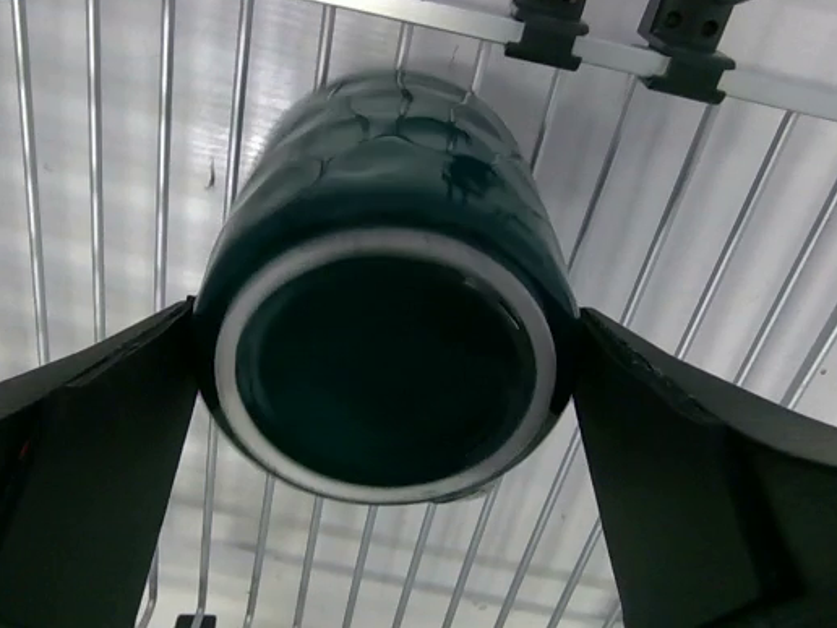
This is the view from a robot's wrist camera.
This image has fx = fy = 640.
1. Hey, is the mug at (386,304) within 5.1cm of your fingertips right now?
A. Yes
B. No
A.
